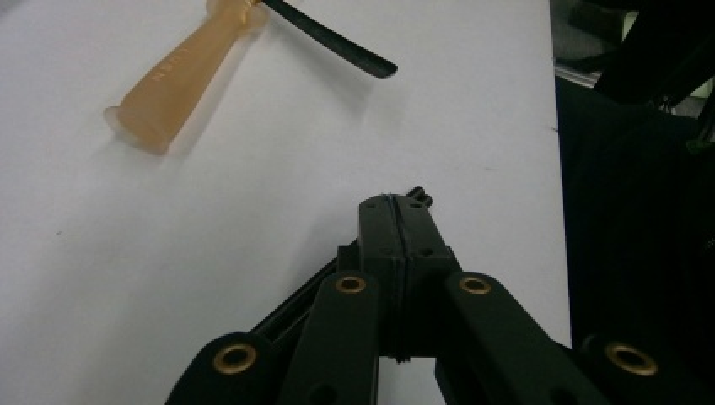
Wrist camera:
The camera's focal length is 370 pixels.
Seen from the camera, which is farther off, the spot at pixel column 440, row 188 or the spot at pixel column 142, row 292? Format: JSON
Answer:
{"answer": "spot at pixel column 440, row 188"}
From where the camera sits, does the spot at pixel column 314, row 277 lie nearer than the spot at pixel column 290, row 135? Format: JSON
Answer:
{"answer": true}
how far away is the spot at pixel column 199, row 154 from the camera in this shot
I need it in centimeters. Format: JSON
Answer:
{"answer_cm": 13.0}
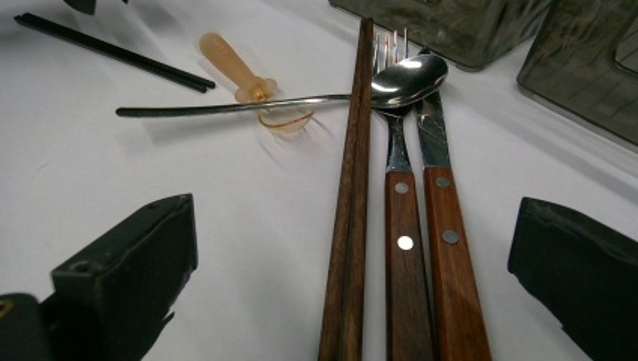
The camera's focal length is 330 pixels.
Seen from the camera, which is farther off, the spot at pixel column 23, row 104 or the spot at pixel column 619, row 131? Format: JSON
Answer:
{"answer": "spot at pixel column 23, row 104"}
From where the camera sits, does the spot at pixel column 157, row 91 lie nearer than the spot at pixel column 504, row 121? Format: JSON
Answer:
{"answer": false}
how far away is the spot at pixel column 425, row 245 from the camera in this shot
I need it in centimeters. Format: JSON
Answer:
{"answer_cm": 13.4}
